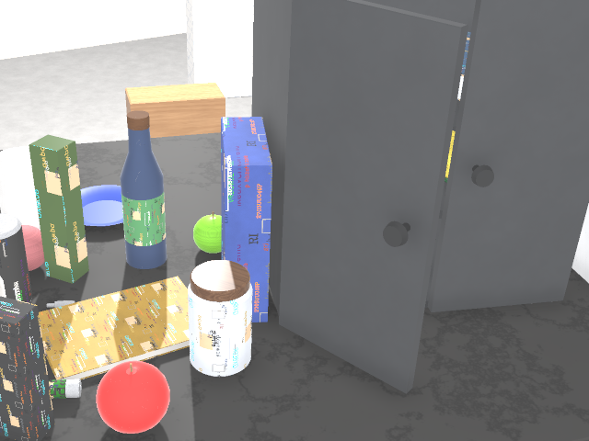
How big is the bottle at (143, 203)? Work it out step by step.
Real span ≈ 23.6 cm
Edge pixels: (136, 110), (148, 269)
Apparent span = √((148 - 136)² + (269 - 110)²) = 159 px
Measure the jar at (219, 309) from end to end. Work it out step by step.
Real span ≈ 13.9 cm
Edge pixels: (219, 260), (219, 376)
Apparent span = 376 - 260 = 116 px
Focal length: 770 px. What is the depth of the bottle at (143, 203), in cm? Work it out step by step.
Depth = focal length × real span / apparent span = 770 × 23.6 / 159 = 114.3 cm
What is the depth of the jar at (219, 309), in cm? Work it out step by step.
Depth = focal length × real span / apparent span = 770 × 13.9 / 116 = 92.3 cm
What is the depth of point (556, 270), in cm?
107.8
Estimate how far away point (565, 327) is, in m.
1.06
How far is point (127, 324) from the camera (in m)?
1.00
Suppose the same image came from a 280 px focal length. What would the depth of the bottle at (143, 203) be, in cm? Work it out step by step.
Depth = focal length × real span / apparent span = 280 × 23.6 / 159 = 41.6 cm
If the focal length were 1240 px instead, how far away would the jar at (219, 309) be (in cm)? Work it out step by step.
Depth = focal length × real span / apparent span = 1240 × 13.9 / 116 = 148.6 cm
